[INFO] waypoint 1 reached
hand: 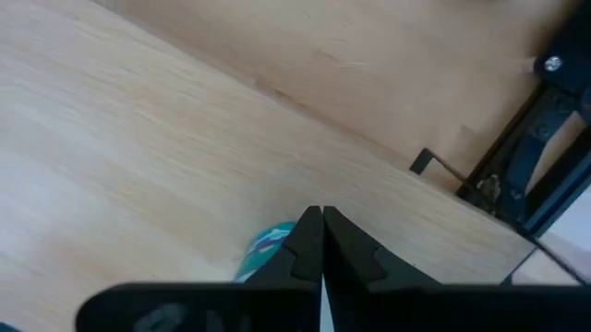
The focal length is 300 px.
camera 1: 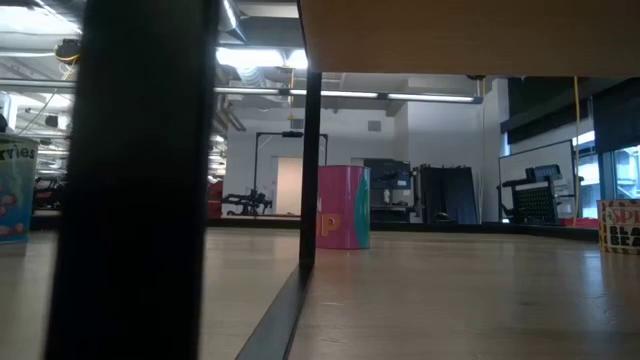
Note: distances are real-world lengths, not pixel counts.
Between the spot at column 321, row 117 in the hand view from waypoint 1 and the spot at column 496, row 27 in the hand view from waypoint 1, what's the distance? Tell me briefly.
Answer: Estimated: 15.3 centimetres.
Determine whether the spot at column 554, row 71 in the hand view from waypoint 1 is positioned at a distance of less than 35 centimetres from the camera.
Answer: Yes
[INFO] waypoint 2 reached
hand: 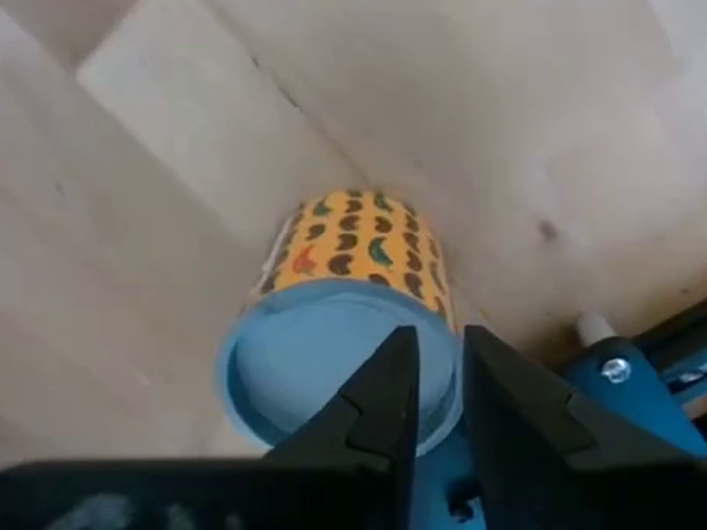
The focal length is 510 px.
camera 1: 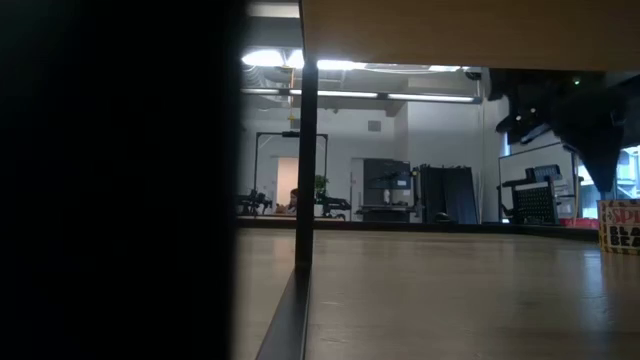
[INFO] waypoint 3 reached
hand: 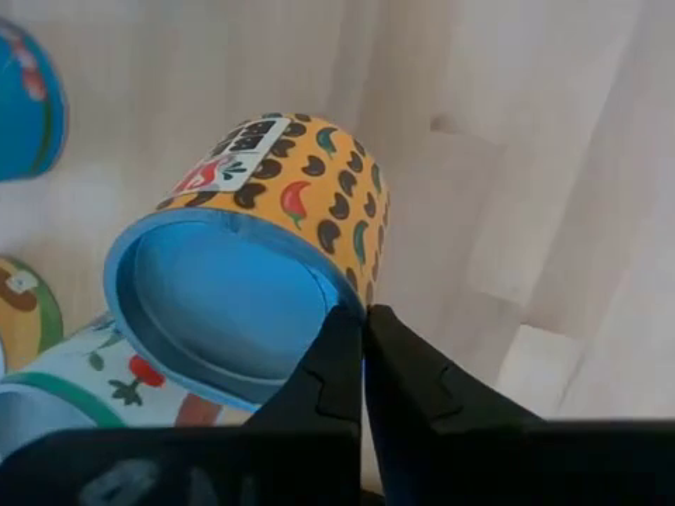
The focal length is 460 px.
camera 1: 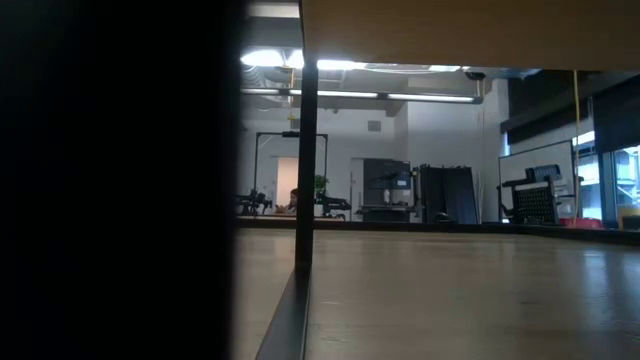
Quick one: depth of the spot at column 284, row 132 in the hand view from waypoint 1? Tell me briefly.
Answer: 12.6 centimetres from the camera.
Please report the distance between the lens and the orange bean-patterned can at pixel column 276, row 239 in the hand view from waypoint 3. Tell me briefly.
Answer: Roughly 9.2 centimetres from the viewpoint.
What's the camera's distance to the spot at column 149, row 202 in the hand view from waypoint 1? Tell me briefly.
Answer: Looks like 14.5 centimetres.
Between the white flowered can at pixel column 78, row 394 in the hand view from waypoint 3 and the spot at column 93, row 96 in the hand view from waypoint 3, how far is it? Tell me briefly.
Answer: About 12.0 centimetres apart.
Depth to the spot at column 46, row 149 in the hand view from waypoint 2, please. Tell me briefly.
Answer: Somewhere near 17.0 centimetres.
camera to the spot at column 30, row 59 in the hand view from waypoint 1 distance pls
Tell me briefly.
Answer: Maybe 12.9 centimetres.
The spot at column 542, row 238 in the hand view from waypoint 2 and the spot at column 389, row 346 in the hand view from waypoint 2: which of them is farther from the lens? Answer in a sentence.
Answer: The farther one is the spot at column 542, row 238 in the hand view from waypoint 2.
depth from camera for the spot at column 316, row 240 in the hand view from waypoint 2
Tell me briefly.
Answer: The depth is 13.6 centimetres.
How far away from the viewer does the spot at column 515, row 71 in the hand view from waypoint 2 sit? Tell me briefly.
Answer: Somewhere near 14.3 centimetres.
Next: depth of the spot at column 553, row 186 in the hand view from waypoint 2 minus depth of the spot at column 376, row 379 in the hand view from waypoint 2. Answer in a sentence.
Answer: The spot at column 553, row 186 in the hand view from waypoint 2 sits 8.1 centimetres further back.
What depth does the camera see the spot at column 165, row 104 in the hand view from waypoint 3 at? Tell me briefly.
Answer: Close to 17.4 centimetres.
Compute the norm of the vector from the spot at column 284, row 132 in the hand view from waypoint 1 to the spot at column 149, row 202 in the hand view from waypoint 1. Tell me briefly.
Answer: It comes to 7.6 centimetres.
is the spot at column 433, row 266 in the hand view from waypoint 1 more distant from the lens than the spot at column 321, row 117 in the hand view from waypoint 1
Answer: No
